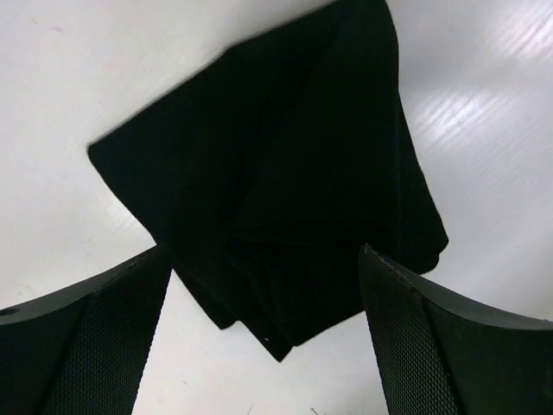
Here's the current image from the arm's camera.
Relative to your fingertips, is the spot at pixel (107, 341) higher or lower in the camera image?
lower

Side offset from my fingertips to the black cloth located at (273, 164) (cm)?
right by 0.4 cm

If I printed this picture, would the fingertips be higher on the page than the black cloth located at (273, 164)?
no

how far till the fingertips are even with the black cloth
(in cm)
7.1 cm

